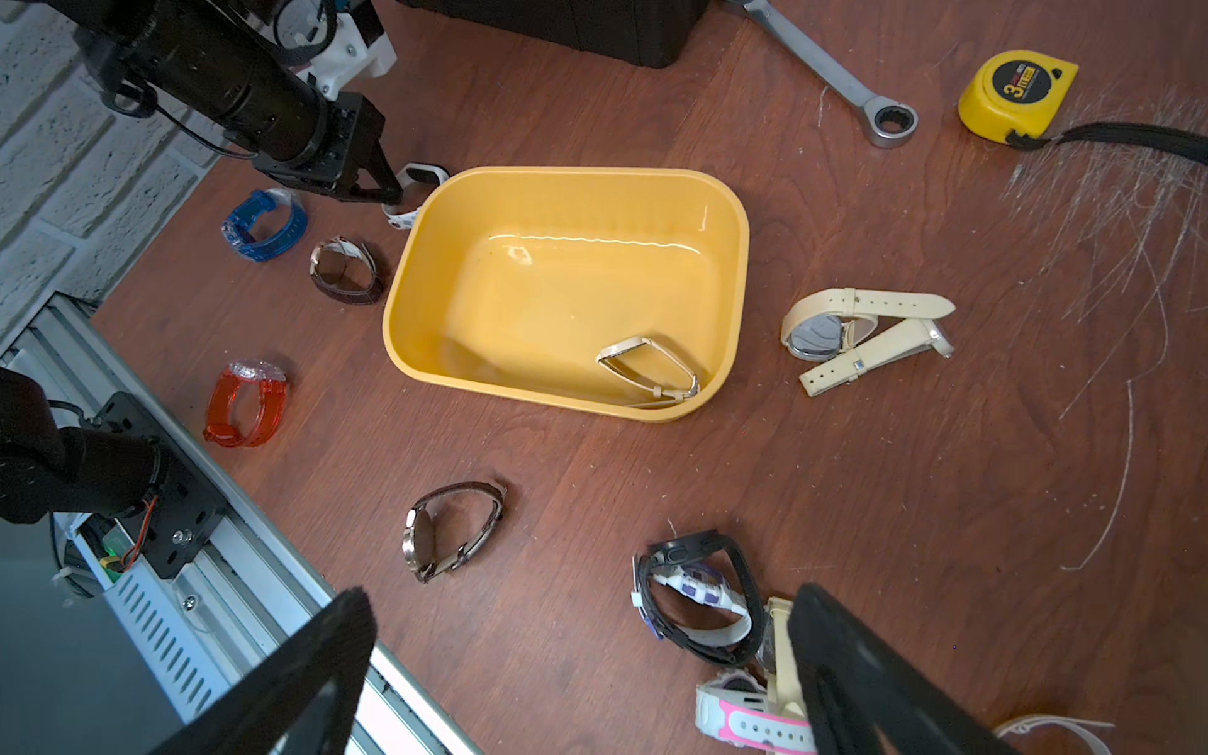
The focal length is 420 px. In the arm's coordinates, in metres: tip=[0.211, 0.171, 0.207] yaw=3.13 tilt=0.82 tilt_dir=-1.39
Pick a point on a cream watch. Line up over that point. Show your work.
Cream watch: pixel (815, 337)
Going straight down, the gripper lands at: (644, 565)
Error right in the image ≈ 0.116 m
Error up in the image ≈ 0.132 m
Image right, in the arm's axes = (cos(yaw), sin(yaw)) = (cos(3.13), sin(3.13)) = (-1.000, 0.012)
Image up, in the arm's axes = (-sin(yaw), cos(yaw)) = (-0.012, -1.000)
Move = error right × image right + error up × image up = 0.116 × (-1.000, 0.012) + 0.132 × (-0.012, -1.000) = (-0.118, -0.131) m
Goal = tip + move = (0.211, 0.171) + (-0.118, -0.131) = (0.093, 0.040) m
Length of the move = √((-0.118)² + (-0.131)²) = 0.176 m
Lined up before the move (within 0.02 m)? 0.176 ≥ 0.02, so no
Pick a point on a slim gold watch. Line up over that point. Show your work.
Slim gold watch: pixel (621, 348)
Going straight down, the gripper lands at: (644, 565)
Error right in the image ≈ -0.014 m
Error up in the image ≈ 0.136 m
Image right, in the arm's axes = (cos(yaw), sin(yaw)) = (cos(3.13), sin(3.13)) = (-1.000, 0.012)
Image up, in the arm's axes = (-sin(yaw), cos(yaw)) = (-0.012, -1.000)
Move = error right × image right + error up × image up = -0.014 × (-1.000, 0.012) + 0.136 × (-0.012, -1.000) = (0.012, -0.136) m
Goal = tip + move = (0.211, 0.171) + (0.012, -0.136) = (0.223, 0.035) m
Length of the move = √(0.012² + (-0.136)²) = 0.137 m
Lined up before the move (within 0.02 m)? 0.137 ≥ 0.02, so no
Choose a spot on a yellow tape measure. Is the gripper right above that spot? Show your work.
Yellow tape measure: pixel (1016, 92)
Going straight down, the gripper lands at: (644, 565)
Error right in the image ≈ 0.267 m
Error up in the image ≈ 0.287 m
Image right, in the arm's axes = (cos(yaw), sin(yaw)) = (cos(3.13), sin(3.13)) = (-1.000, 0.012)
Image up, in the arm's axes = (-sin(yaw), cos(yaw)) = (-0.012, -1.000)
Move = error right × image right + error up × image up = 0.267 × (-1.000, 0.012) + 0.287 × (-0.012, -1.000) = (-0.270, -0.284) m
Goal = tip + move = (0.211, 0.171) + (-0.270, -0.284) = (-0.059, -0.113) m
Length of the move = √((-0.270)² + (-0.284)²) = 0.392 m
Lined up (within 0.02 m)? 0.392 ≥ 0.02, so no
